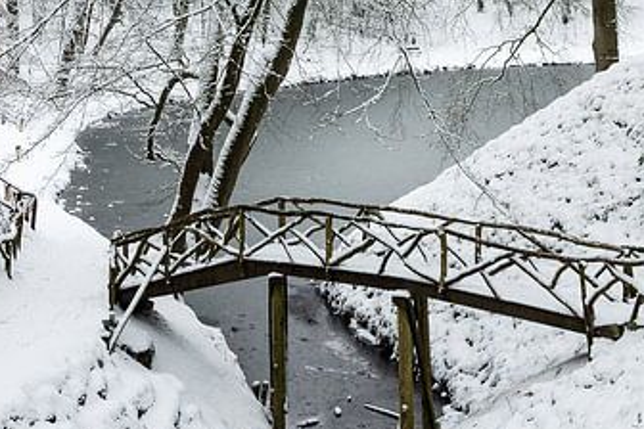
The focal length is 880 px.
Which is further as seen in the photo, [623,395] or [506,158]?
[506,158]

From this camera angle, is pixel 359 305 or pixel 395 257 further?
pixel 359 305

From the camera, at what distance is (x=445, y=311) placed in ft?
47.2

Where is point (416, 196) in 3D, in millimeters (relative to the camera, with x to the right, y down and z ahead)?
(1975, -399, 18105)

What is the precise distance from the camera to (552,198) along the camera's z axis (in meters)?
15.2

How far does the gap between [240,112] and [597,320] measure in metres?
5.26

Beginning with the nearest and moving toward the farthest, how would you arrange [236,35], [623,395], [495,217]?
[623,395]
[236,35]
[495,217]

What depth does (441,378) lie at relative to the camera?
13358 mm

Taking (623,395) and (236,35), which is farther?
(236,35)

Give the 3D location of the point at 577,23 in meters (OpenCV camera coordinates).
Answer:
(13.06, -9.72, 43.43)

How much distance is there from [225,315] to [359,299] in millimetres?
2512

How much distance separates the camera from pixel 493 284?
36.8ft

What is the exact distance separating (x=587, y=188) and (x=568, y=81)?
56.6 ft

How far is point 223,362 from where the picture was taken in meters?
13.3

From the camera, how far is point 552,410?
9.29 m

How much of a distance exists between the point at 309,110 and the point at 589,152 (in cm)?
1734

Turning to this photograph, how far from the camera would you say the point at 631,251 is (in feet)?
33.3

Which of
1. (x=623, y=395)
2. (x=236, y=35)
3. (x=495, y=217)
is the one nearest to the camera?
(x=623, y=395)

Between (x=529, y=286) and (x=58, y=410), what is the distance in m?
5.83

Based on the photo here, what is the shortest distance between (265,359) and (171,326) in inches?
83.3

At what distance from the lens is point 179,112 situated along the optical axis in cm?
1865

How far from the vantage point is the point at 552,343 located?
11575mm

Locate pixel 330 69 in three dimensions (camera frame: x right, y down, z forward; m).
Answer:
(0.38, -6.05, 36.11)
